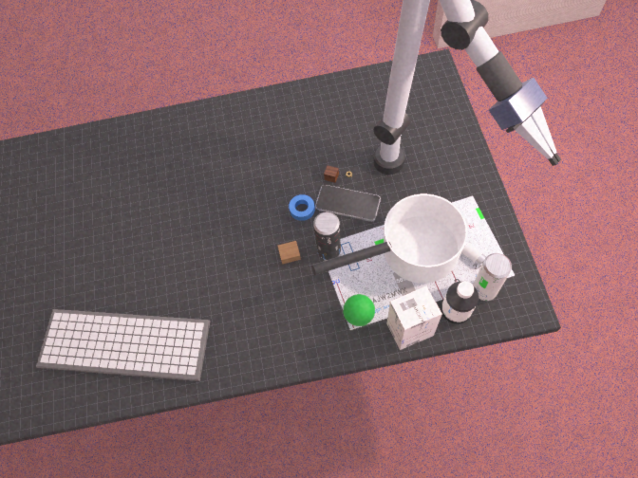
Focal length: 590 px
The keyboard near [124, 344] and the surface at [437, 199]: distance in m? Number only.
0.74
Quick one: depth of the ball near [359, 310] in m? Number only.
1.19
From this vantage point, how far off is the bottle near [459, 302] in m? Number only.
1.15
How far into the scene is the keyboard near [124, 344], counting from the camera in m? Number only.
1.24
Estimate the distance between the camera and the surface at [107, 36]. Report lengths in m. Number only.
2.52
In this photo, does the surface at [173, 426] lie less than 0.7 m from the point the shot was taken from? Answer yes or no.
no
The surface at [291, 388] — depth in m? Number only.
1.81
